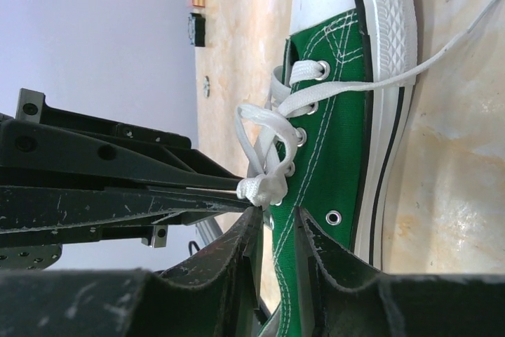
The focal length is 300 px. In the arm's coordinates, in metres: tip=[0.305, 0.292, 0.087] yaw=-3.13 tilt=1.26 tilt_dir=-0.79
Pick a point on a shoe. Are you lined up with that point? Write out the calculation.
Shoe: at (320, 156)
Spot straight below the gripper: (336, 205)
Error right in the image ≈ 0.003 m
Error up in the image ≈ 0.027 m
Image right, in the arm's axes = (cos(yaw), sin(yaw)) = (cos(-3.13), sin(-3.13)) = (-1.000, -0.012)
Image up, in the arm's axes = (-sin(yaw), cos(yaw)) = (0.012, -1.000)
Move = error right × image right + error up × image up = 0.003 × (-1.000, -0.012) + 0.027 × (0.012, -1.000) = (-0.003, -0.027) m
Target = tip + move = (0.305, 0.292) + (-0.003, -0.027) = (0.302, 0.265) m
Length of the move = √((-0.003)² + (-0.027)²) = 0.027 m
Lined up (within 0.02 m)? 0.027 ≥ 0.02, so no
